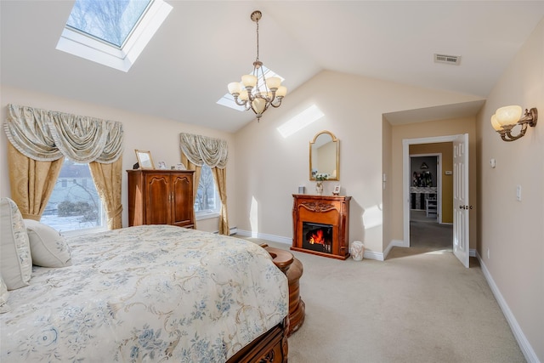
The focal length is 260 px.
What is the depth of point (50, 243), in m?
1.427
